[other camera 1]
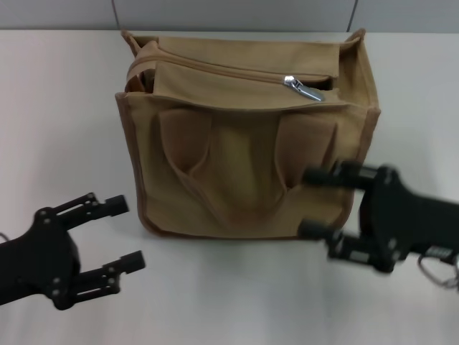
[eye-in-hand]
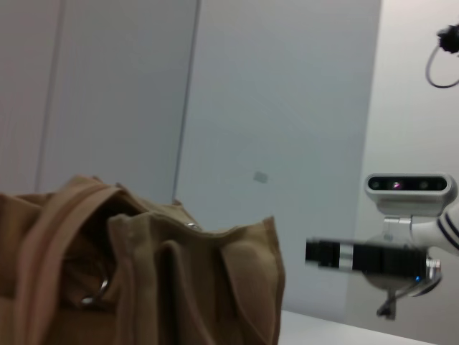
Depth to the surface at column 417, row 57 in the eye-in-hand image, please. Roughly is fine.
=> About 95 centimetres
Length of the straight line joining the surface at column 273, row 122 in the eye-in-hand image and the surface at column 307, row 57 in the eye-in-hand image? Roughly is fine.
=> About 15 centimetres
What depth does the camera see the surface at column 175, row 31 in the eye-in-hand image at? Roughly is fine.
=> About 91 centimetres
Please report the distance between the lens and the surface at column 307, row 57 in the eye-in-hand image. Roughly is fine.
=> About 92 centimetres
